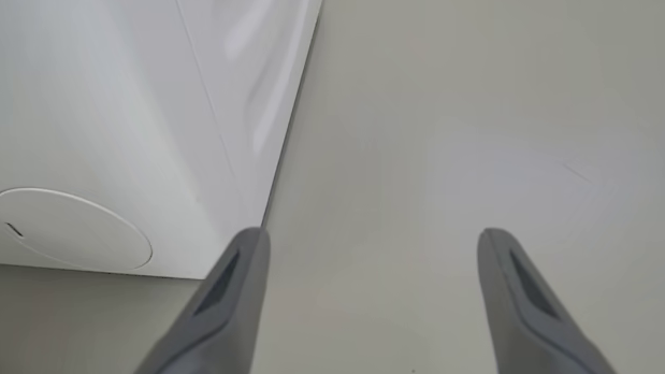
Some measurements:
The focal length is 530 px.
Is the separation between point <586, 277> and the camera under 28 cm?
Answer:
No.
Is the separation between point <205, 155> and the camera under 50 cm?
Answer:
Yes.
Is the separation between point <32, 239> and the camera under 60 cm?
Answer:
Yes.
